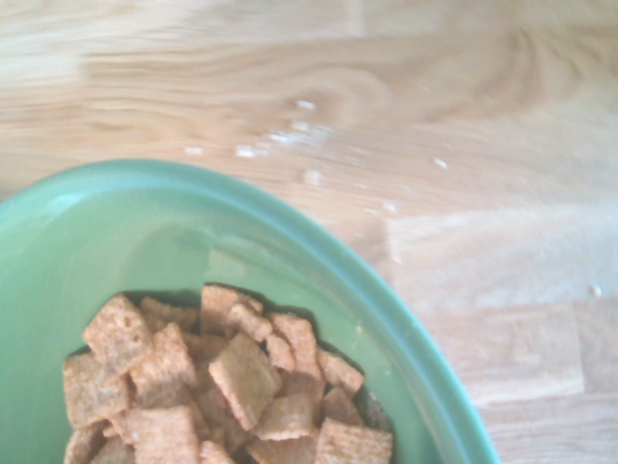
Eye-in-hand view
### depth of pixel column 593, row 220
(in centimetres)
32.6

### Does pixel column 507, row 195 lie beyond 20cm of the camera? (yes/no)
yes

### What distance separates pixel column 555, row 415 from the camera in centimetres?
31.7

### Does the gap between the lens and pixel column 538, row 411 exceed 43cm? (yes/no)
no

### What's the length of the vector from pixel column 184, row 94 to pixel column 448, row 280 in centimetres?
17.2

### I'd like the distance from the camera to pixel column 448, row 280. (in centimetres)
31.6

